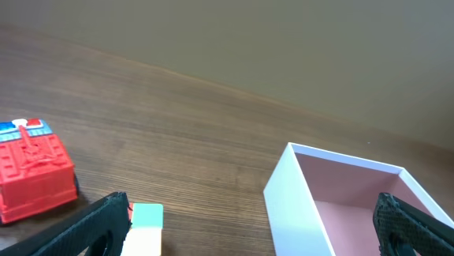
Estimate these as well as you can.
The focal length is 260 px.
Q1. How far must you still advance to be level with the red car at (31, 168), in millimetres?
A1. approx. 90 millimetres

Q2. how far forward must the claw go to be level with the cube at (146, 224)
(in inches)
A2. approx. 3.1 inches

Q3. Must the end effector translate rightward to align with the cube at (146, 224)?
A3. no

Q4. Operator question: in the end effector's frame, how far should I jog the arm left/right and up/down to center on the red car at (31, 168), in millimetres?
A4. left by 174 millimetres, down by 54 millimetres

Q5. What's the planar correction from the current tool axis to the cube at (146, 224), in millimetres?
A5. left by 88 millimetres, down by 103 millimetres

